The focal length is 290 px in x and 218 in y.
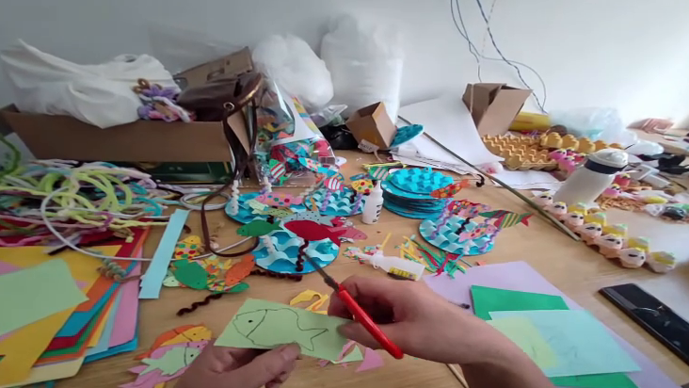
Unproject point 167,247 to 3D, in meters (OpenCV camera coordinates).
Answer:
(-0.272, 0.112, 0.464)

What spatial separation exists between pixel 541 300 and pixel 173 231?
0.601m

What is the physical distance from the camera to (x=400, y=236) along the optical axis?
1.768ft

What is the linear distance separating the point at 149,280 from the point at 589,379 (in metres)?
0.580

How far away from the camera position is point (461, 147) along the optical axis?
37.87 inches

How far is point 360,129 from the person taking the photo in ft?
2.970

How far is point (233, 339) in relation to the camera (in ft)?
0.599

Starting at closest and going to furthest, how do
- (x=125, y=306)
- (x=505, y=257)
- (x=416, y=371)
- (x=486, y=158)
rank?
(x=416, y=371), (x=125, y=306), (x=505, y=257), (x=486, y=158)

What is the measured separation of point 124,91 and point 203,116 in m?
0.106

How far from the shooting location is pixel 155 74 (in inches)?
23.93

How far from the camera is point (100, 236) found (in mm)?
479

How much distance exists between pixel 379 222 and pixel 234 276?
296 mm

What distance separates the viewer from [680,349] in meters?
0.323

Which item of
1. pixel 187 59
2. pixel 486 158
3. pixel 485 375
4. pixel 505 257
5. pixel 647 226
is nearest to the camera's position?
pixel 485 375

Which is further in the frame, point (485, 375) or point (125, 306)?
point (125, 306)

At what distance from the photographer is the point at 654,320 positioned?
1.227ft

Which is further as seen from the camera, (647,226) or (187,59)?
(187,59)

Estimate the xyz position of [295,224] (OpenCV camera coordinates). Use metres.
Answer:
(-0.065, 0.057, 0.405)

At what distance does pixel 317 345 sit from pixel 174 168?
1.915 ft

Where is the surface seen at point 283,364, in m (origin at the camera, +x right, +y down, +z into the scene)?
(-0.041, 0.149, 0.174)

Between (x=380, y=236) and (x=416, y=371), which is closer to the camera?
(x=416, y=371)

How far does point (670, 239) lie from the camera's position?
62.3 cm

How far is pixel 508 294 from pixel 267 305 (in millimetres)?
384
